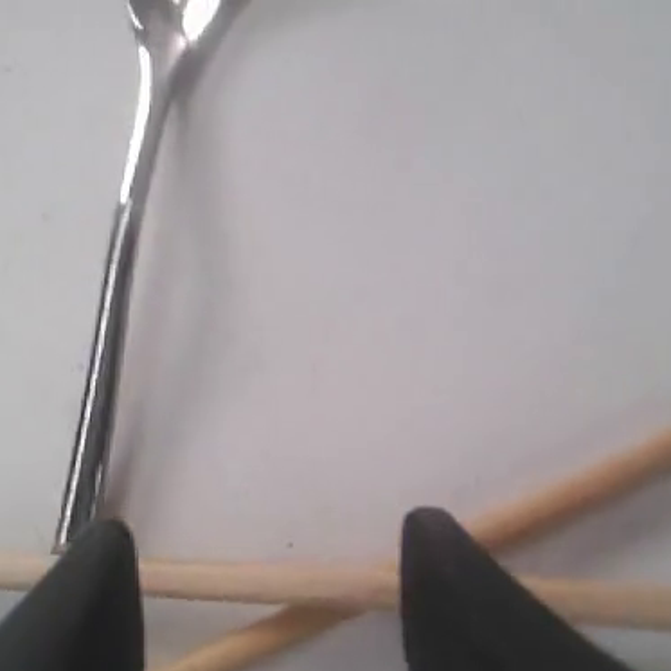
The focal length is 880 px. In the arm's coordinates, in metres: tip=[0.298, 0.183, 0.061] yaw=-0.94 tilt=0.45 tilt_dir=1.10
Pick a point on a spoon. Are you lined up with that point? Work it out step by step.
Spoon: at (173, 31)
Where the gripper would land: (299, 568)
Offset right in the picture ≈ -0.027 m
Offset up in the picture ≈ 0.107 m
Picture right, in the arm's axes = (cos(yaw), sin(yaw)) = (cos(-0.94), sin(-0.94)) = (0.590, -0.808)
Picture up, in the arm's axes = (-sin(yaw), cos(yaw)) = (0.808, 0.590)
Move = offset right × picture right + offset up × picture up = -0.027 × (0.590, -0.808) + 0.107 × (0.808, 0.590) = (0.071, 0.085) m
New position = tip + move = (0.298, 0.183) + (0.071, 0.085) = (0.369, 0.268) m
Distance to move = √(0.071² + 0.085²) = 0.111 m
Lined up (within 0.02 m)? 0.111 ≥ 0.02, so no
